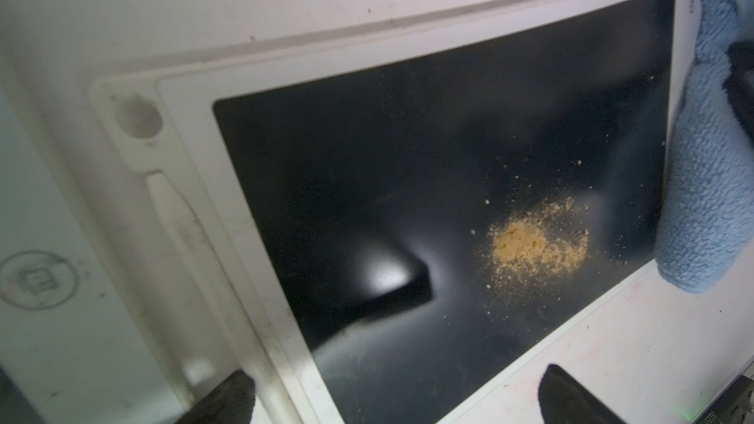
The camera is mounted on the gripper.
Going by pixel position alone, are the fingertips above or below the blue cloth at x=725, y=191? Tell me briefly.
The fingertips appear below the blue cloth at x=725, y=191 in the image.
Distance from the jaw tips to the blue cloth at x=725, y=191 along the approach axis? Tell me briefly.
Something like 0.075 meters.
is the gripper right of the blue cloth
no
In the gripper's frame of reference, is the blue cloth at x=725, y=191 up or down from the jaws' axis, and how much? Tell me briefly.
It's 0.031 meters up.
